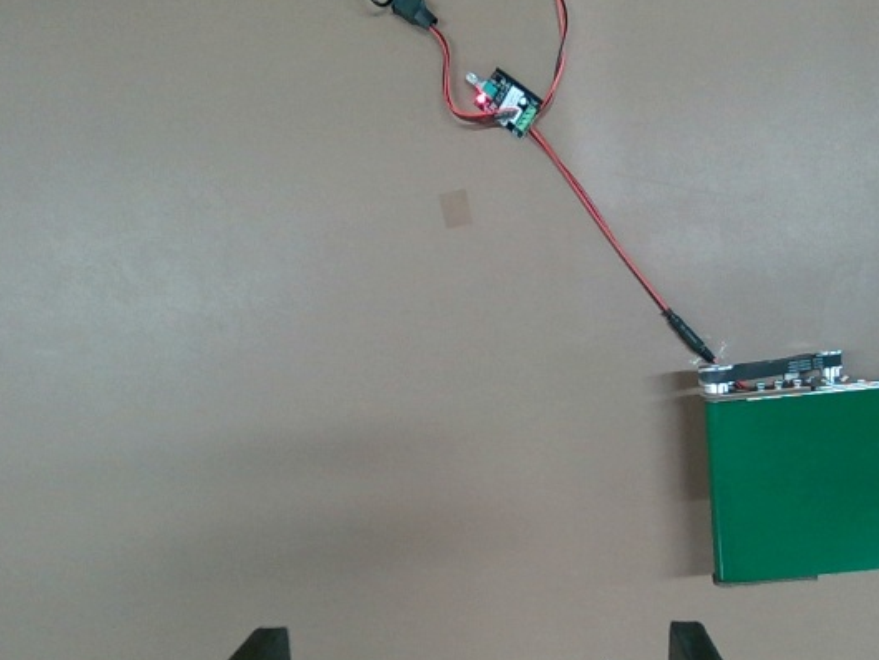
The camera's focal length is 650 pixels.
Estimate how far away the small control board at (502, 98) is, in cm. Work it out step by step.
True size ≈ 6.5 cm
Opposite edges: (470, 75), (533, 121)
Size in the image = √((533 − 470)² + (121 − 75)²) = 78 px
Depth = focal length × true size / size in the image = 650 × 6.5 / 78 = 54.2 cm
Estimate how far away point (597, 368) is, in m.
0.566
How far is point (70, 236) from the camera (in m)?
0.566
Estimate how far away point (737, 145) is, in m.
0.536
